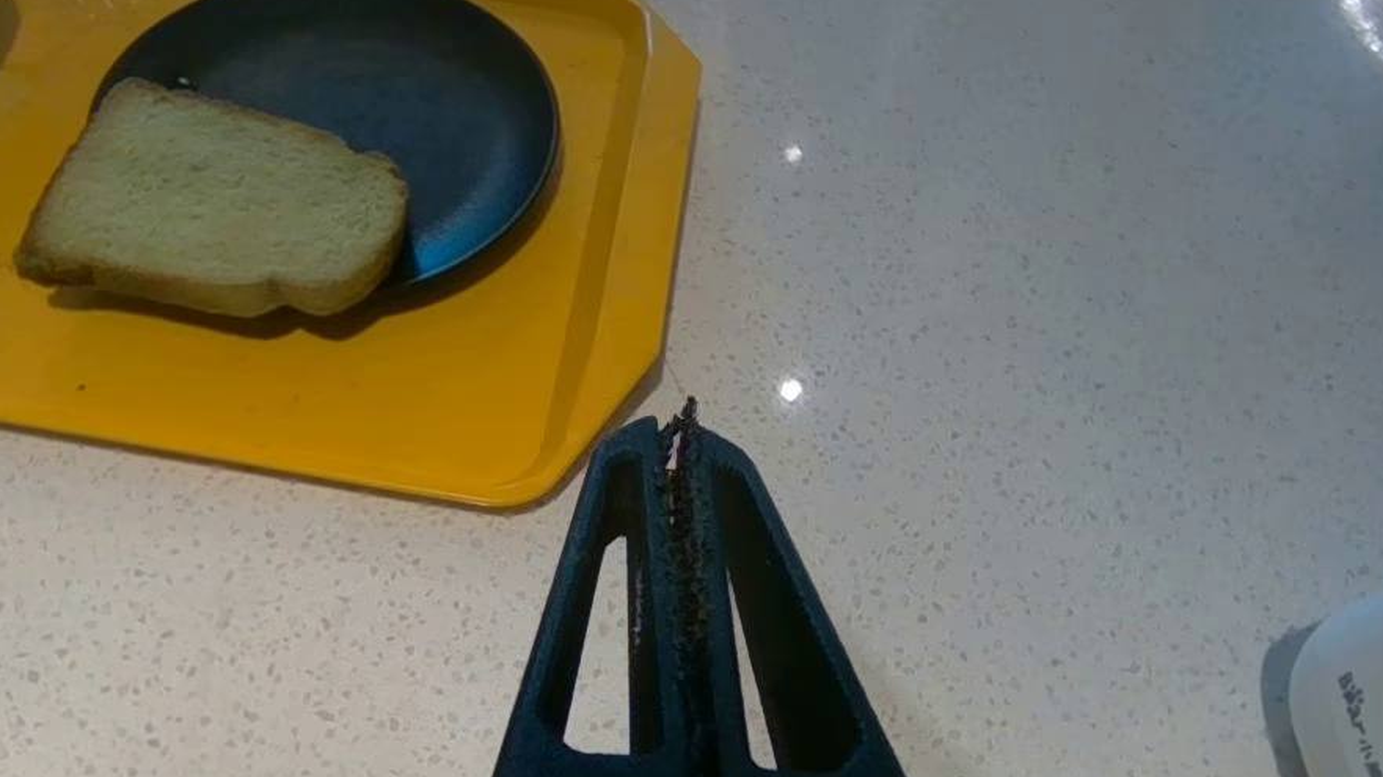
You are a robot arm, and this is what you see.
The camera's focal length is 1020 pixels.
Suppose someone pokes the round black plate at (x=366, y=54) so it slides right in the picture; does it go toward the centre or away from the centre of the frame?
Toward the centre
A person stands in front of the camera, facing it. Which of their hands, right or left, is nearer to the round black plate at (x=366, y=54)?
Right
